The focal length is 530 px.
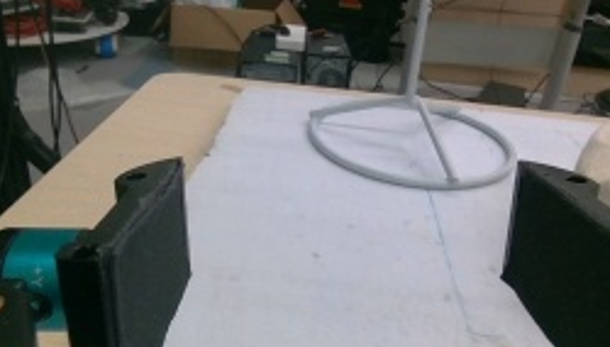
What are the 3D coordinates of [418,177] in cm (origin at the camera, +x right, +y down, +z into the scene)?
(6.8, 0.2, 31.9)

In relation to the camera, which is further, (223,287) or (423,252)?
(423,252)

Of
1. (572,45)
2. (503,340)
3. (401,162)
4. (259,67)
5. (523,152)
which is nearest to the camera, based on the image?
(503,340)

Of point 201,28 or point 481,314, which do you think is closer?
point 481,314

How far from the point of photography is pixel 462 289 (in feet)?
0.760

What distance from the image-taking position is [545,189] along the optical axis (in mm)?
93

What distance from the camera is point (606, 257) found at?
3.03 inches

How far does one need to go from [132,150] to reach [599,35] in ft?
8.107

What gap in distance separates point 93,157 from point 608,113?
1199 millimetres

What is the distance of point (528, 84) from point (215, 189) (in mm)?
2616

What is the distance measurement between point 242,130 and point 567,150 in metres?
0.230

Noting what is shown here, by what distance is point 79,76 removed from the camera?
2327 millimetres

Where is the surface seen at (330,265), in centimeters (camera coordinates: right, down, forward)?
(1.1, 4.1, 23.9)

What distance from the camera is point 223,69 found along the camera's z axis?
97.23 inches

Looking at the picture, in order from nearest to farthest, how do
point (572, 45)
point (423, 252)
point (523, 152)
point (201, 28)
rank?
point (423, 252) → point (523, 152) → point (572, 45) → point (201, 28)

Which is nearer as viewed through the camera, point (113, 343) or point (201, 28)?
point (113, 343)

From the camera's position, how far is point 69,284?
0.072 m

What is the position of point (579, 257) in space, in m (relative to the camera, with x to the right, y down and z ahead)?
(0.043, 0.013, 0.083)

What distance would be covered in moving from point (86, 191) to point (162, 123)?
4.34 inches

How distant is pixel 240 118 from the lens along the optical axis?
382 millimetres

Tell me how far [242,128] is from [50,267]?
293 millimetres

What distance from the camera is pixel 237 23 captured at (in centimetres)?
245.1

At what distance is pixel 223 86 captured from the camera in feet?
1.628
